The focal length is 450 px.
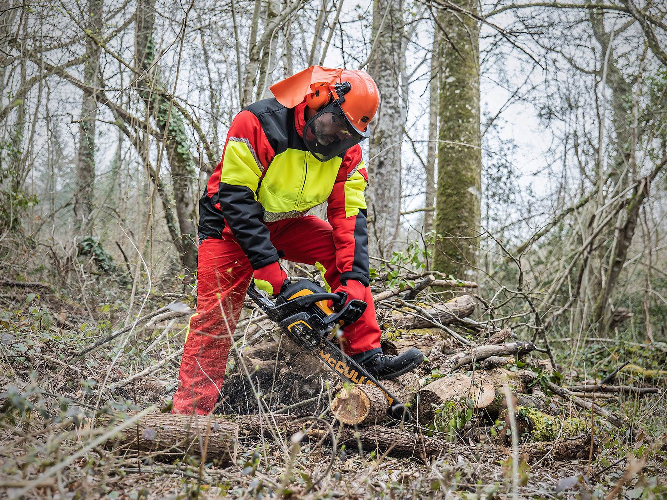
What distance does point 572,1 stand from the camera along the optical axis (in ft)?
22.1

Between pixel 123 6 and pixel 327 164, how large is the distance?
3.66 m

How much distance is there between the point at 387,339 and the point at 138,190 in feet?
14.7

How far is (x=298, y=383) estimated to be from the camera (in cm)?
345

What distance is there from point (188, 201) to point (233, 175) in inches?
167

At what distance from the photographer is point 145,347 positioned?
13.3 ft

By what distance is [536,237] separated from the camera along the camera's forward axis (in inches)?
206

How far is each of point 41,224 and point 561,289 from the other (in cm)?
804

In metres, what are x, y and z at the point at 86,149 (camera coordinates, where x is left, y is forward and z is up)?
(5.05, 9.30, 2.05)

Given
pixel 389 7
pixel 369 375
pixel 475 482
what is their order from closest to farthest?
1. pixel 475 482
2. pixel 369 375
3. pixel 389 7

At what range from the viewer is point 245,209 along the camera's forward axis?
2774 mm

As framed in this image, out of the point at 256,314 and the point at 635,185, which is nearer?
the point at 256,314

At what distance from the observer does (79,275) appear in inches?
232

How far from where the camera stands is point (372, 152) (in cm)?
579

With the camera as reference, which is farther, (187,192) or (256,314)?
(187,192)

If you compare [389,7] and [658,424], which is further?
[389,7]

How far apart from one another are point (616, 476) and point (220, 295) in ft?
7.86

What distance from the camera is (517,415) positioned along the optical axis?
2898mm

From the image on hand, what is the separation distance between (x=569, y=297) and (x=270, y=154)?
5106 mm

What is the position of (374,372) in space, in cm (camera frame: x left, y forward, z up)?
(-27, 288, -79)

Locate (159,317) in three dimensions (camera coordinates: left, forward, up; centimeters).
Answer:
(146, 380, -57)

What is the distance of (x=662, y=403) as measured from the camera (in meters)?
4.03

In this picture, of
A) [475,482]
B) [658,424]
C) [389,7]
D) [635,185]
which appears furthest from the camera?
[635,185]
